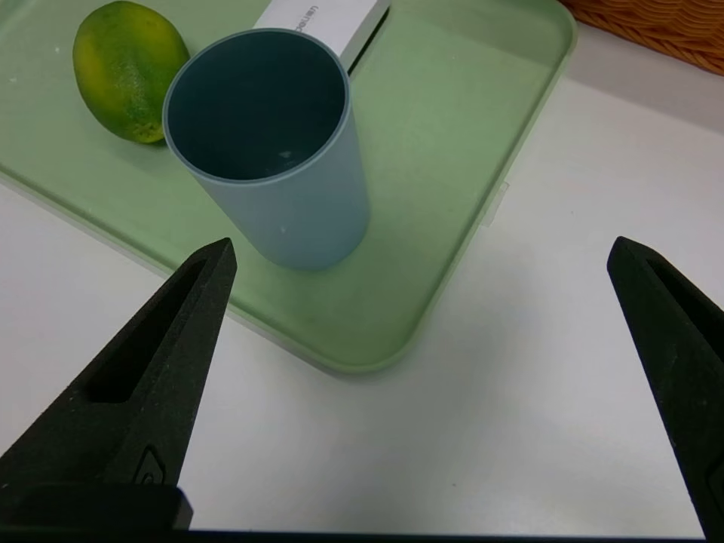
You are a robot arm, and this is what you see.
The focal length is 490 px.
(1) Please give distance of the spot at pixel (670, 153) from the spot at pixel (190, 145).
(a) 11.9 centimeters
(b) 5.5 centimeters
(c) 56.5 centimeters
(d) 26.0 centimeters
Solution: (d)
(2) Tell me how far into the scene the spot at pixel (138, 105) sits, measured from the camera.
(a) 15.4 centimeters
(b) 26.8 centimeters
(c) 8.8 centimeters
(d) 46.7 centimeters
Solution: (b)
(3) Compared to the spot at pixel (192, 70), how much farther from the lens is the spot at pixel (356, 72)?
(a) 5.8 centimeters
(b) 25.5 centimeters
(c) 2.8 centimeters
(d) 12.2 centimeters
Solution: (d)
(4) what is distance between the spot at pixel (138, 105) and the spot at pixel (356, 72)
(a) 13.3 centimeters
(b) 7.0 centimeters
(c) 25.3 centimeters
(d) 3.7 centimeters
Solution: (a)
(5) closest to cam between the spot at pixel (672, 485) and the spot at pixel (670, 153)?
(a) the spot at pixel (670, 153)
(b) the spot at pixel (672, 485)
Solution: (b)
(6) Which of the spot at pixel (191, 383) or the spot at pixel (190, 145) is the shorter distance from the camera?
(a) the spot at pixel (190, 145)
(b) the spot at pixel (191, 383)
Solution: (b)
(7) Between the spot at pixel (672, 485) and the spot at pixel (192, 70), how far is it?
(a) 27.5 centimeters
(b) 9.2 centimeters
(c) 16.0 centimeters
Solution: (a)
